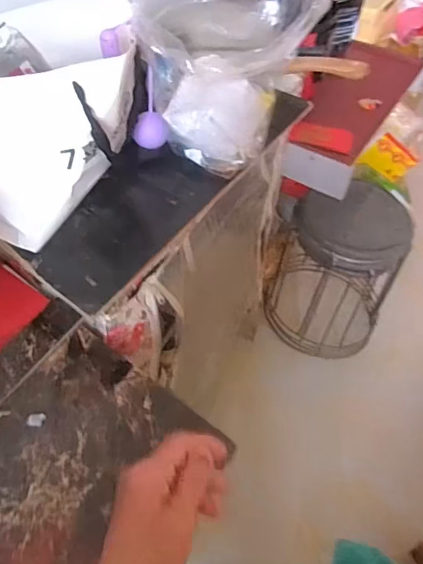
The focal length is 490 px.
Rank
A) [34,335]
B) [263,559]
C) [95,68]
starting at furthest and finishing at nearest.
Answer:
[263,559] → [34,335] → [95,68]

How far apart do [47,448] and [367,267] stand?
91.8 centimetres

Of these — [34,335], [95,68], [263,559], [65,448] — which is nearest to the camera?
[95,68]

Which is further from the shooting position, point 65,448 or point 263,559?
point 263,559

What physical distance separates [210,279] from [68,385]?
684 millimetres

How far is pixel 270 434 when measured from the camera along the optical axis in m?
1.389

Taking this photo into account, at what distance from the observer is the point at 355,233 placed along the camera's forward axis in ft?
4.157

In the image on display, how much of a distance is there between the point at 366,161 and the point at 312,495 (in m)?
0.996

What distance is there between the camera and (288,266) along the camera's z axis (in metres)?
1.628

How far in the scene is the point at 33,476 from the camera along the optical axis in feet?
1.960

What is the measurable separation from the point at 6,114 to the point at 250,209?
2.331ft

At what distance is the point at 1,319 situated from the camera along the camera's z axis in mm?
707

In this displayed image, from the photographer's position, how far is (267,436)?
1.384m

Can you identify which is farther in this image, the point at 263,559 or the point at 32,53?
the point at 263,559

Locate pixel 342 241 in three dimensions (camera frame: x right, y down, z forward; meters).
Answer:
(0.316, -0.113, 1.264)

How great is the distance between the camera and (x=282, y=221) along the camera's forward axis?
1.499m

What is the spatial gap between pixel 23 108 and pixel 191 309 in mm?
804

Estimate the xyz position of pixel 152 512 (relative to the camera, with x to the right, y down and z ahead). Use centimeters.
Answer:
(-4.7, 16.2, 39.1)

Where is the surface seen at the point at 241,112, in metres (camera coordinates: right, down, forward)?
(0.045, -0.259, 0.718)

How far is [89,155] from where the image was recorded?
605 mm

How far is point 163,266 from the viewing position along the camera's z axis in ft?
2.494

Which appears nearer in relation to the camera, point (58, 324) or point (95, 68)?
point (95, 68)

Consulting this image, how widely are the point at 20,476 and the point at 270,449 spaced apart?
0.873 meters
